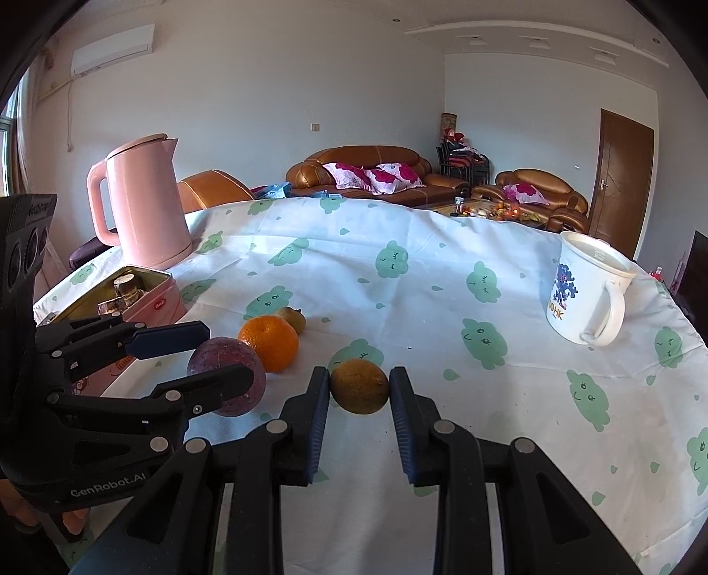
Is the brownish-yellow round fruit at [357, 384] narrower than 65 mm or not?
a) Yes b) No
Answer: a
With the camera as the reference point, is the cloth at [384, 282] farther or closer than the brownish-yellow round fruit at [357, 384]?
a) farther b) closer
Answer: a
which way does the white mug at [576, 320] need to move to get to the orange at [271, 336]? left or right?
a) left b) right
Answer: a
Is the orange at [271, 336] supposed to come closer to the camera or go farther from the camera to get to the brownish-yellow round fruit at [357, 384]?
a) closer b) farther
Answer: a
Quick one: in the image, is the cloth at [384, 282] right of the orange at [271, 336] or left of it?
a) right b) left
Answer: a
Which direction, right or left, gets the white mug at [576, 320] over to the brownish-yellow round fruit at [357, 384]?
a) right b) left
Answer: b
